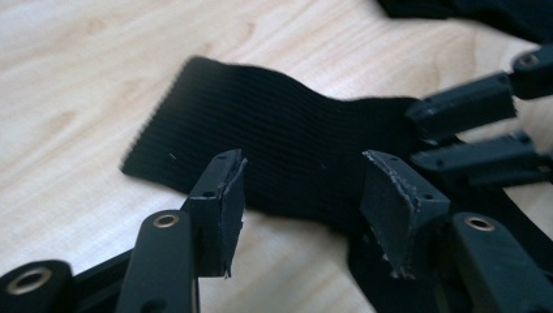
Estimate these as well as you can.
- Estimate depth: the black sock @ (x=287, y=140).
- 119 millimetres from the camera.
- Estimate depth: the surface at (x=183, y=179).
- 120 millimetres from the camera.
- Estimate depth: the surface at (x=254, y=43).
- 176 millimetres from the camera.
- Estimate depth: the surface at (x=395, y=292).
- 91 millimetres from the camera.
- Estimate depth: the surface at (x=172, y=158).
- 129 millimetres from the camera.
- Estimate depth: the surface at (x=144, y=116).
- 144 millimetres from the camera.
